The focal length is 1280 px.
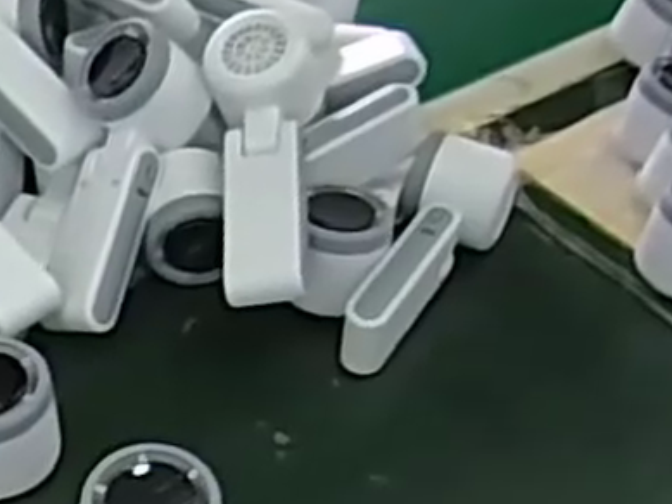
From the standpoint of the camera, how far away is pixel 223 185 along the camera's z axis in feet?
2.161

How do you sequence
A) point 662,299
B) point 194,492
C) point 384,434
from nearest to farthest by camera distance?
point 194,492 → point 384,434 → point 662,299

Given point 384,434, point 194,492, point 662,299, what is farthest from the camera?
point 662,299

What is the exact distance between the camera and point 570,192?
2.629 feet

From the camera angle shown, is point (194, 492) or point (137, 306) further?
point (137, 306)

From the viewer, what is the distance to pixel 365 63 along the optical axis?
73.7cm

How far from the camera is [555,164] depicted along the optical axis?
816mm

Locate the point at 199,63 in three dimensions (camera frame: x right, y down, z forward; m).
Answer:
(-0.073, -0.100, 0.683)

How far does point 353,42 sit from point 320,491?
0.921ft

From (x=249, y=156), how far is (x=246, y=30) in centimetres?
7.4

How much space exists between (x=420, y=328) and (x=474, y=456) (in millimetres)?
97

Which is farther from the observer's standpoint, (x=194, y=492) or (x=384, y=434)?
(x=384, y=434)

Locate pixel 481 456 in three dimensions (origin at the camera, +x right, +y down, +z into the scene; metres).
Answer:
(0.070, 0.099, 0.615)

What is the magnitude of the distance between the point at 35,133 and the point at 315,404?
207mm

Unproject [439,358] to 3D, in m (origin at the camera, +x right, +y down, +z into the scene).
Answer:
(0.054, 0.056, 0.668)

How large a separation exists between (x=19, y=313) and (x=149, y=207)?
0.092 meters

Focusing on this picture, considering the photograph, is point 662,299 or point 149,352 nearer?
point 149,352

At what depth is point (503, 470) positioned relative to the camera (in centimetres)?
60.7

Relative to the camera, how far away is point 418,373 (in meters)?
0.659

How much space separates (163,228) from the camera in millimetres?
661

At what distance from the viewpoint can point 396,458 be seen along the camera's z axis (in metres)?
0.611

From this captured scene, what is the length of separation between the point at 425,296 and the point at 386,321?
3.3 centimetres

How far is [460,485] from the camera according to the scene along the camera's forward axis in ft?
1.972
